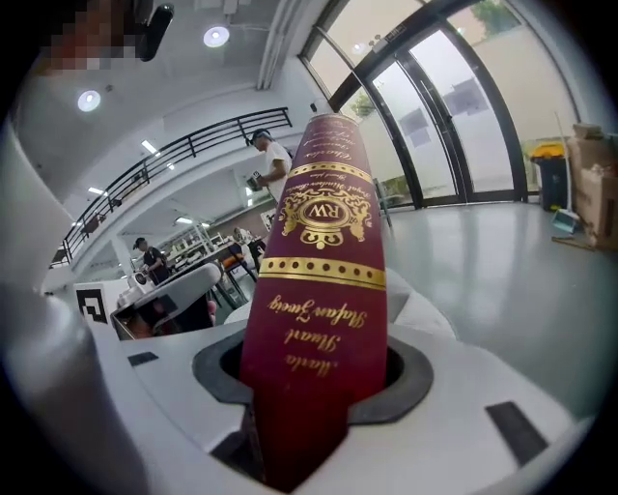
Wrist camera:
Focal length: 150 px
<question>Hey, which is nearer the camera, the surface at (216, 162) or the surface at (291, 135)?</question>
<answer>the surface at (216, 162)</answer>
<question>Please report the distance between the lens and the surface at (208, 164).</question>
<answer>about 2.65 m</answer>
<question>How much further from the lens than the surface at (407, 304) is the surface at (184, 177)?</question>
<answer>about 2.14 m</answer>
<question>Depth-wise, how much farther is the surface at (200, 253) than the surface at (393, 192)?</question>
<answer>about 0.46 m</answer>
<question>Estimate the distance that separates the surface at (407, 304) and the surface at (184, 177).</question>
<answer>about 4.13 m</answer>
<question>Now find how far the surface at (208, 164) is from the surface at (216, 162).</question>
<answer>about 0.21 m</answer>
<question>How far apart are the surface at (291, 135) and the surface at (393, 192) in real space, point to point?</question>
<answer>about 2.88 m</answer>
